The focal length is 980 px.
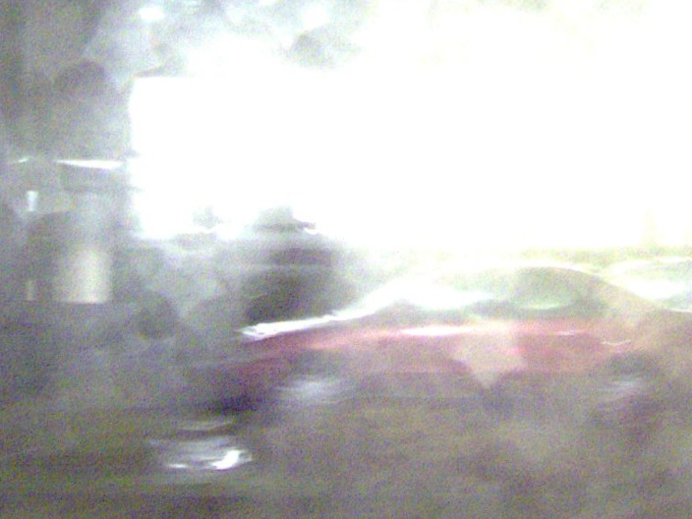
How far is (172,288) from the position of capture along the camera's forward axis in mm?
12098

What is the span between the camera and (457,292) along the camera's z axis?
321 inches

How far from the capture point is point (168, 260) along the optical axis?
1391cm

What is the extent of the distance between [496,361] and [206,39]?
1053 centimetres

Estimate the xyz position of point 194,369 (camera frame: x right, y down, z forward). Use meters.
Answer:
(-1.76, 1.23, 11.44)

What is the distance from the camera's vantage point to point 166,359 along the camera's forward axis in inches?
472

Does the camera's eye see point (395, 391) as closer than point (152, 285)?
Yes

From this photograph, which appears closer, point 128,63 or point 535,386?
point 535,386

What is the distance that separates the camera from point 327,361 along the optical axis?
8.14 meters

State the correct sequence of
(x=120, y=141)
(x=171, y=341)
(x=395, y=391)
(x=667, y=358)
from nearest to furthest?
(x=395, y=391)
(x=667, y=358)
(x=171, y=341)
(x=120, y=141)

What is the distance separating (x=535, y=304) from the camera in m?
8.07

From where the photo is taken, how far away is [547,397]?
7966 millimetres

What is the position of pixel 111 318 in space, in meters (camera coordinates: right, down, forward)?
(-3.10, 0.75, 12.96)

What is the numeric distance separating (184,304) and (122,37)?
20.2 ft

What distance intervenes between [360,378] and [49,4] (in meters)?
3.74

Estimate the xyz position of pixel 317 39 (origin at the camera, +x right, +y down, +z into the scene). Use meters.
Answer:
(-0.50, -3.76, 17.28)

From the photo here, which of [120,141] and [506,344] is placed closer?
[506,344]

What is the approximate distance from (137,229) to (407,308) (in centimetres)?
970

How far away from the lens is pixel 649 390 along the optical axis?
7.95 m

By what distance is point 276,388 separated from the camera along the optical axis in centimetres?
816

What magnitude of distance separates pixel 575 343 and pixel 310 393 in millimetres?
2222

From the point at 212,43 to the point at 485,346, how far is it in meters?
10.4

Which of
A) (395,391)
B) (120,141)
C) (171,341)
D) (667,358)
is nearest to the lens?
(395,391)
